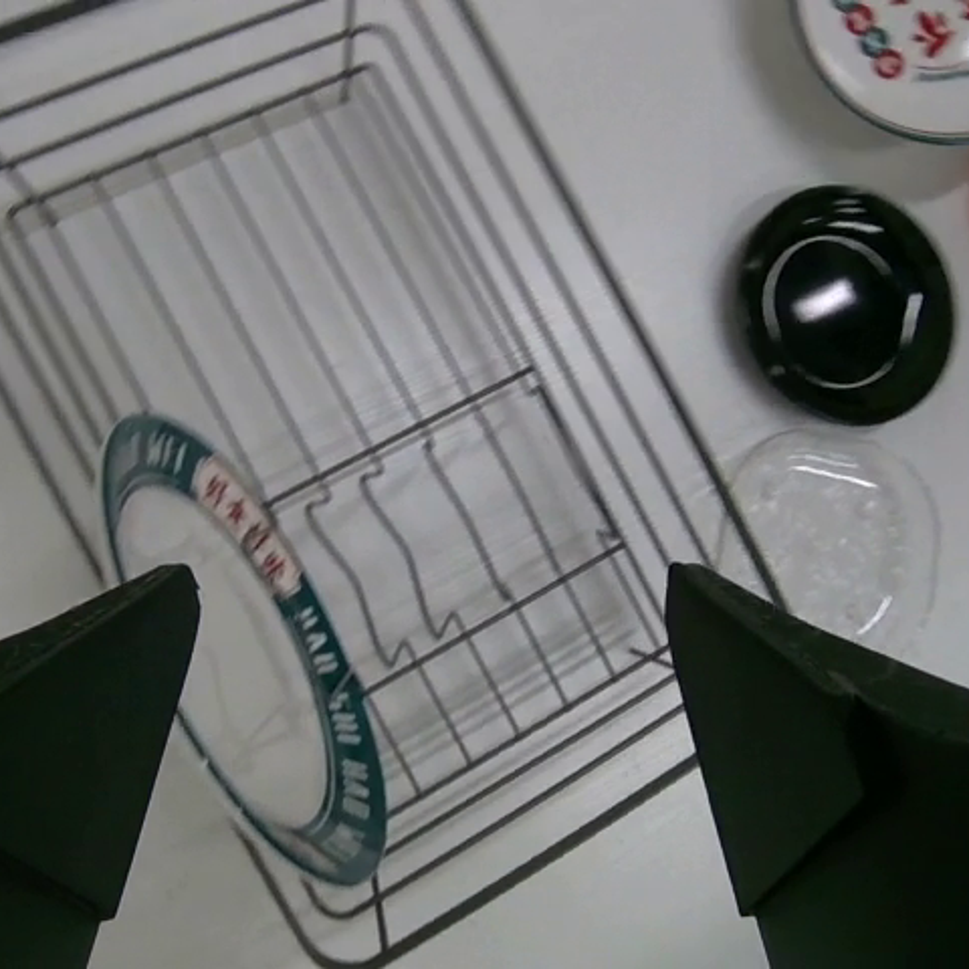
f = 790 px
Query: With the gripper opened to 0.06m, will the black plate at [842, 283] fit between the fingers? True or false?
Result: false
